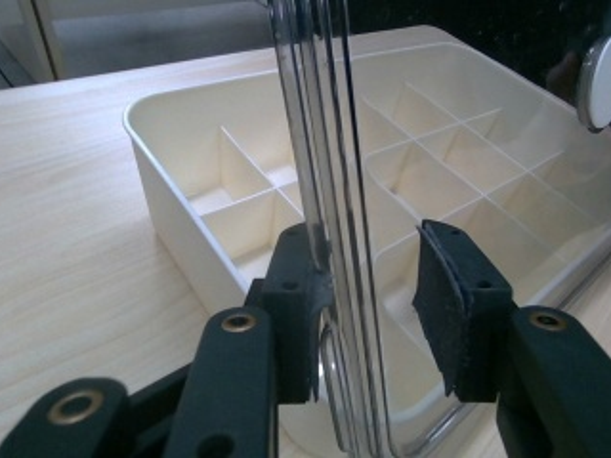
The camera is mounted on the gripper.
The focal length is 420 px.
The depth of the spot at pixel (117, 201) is 26.8 cm.
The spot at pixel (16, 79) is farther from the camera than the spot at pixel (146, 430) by 119.6 cm.
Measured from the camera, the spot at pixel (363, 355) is 8.9 cm away.
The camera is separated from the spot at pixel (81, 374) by 19.6 cm.
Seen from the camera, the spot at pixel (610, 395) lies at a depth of 5.1 cm.
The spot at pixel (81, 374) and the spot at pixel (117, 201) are 11.2 cm apart.
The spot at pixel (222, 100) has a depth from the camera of 25.1 cm.
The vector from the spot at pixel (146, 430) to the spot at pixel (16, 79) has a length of 152.6 cm.
